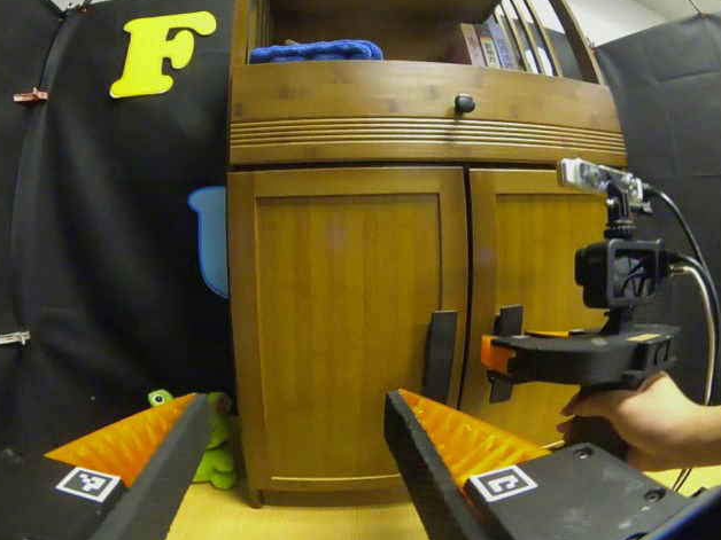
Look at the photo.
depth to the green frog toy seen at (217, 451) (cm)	54.9
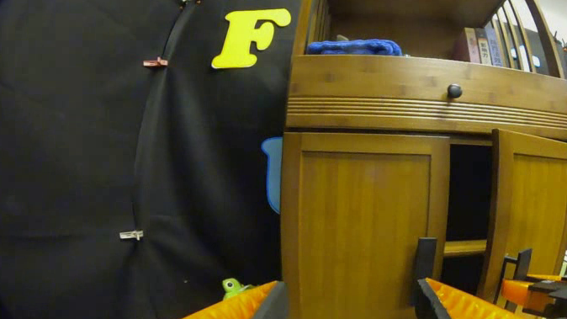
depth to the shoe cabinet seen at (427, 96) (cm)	38.7
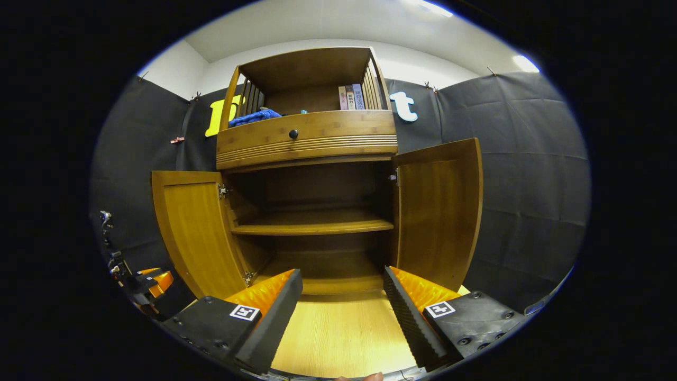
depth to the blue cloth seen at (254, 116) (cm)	44.5
